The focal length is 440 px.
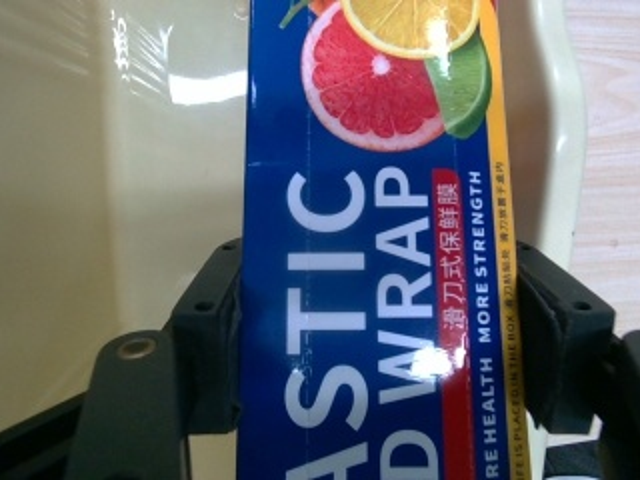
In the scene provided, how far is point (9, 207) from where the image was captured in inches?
5.64

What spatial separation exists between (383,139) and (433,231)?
0.065 ft

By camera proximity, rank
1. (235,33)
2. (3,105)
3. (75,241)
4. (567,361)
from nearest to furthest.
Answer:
(567,361), (3,105), (75,241), (235,33)

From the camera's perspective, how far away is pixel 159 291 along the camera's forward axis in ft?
0.80

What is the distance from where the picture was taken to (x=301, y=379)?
78 millimetres

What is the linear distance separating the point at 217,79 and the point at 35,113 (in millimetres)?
93

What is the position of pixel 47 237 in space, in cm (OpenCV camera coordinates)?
(-10.4, -0.1, 16.7)

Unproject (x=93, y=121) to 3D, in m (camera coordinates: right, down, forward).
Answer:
(-0.108, -0.057, 0.208)

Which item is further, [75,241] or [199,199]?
[199,199]

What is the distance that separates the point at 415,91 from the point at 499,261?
0.04m

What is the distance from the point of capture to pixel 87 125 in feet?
0.66

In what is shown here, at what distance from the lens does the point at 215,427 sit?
76mm

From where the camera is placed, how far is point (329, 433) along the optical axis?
3.02 inches

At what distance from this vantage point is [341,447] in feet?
0.25

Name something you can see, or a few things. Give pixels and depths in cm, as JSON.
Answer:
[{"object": "box", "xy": [375, 249], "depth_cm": 8.0}]

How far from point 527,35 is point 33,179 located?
0.537 ft

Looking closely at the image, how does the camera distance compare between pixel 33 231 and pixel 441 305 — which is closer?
pixel 441 305

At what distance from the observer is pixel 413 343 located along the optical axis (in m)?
0.08
